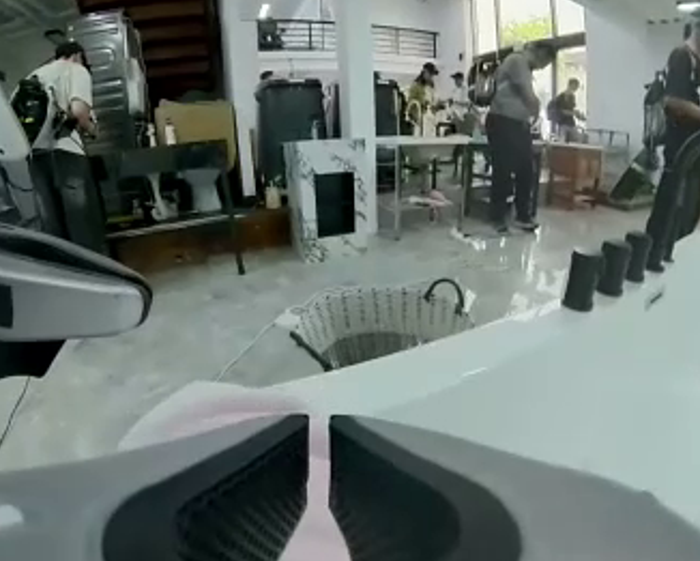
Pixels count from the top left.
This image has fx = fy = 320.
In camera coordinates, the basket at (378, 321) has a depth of 92 centimeters.
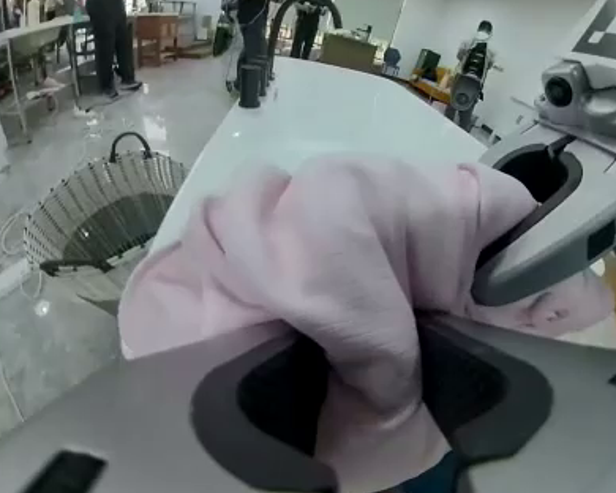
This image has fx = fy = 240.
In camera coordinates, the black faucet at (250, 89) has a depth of 44 centimeters.
